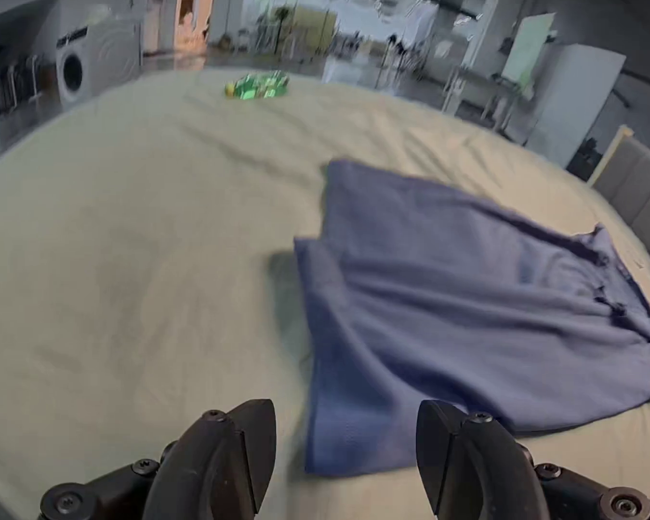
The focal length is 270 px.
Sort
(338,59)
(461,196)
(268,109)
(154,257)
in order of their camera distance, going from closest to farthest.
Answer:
(154,257), (461,196), (268,109), (338,59)

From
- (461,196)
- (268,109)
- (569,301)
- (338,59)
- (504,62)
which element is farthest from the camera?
(338,59)

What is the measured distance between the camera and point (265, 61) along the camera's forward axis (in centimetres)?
393.6

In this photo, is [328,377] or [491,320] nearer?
[328,377]

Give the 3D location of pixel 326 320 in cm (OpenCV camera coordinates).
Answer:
(0.1, 3.8, 17.0)

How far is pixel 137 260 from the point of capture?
0.194 metres

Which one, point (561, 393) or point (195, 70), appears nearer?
point (561, 393)

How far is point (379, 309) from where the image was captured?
0.636 feet

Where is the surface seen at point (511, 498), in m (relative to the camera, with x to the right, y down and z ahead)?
(0.043, 0.055, 0.037)

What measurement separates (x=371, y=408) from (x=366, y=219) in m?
0.179

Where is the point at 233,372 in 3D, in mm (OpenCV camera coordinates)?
(-56, 66, 150)

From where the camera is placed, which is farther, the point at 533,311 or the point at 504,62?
the point at 504,62

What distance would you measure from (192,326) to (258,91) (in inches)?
23.88

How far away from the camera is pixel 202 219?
23.7 centimetres

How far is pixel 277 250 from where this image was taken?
0.224 metres

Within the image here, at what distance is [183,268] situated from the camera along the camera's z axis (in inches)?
7.73

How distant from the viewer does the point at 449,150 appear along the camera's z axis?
1.671 feet

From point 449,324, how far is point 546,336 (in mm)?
119

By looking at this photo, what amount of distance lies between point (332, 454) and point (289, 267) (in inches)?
5.42

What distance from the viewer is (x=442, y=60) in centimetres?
500.9

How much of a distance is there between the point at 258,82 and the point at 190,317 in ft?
2.022

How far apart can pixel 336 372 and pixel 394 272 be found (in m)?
0.103

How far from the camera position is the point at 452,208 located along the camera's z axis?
1.027 feet
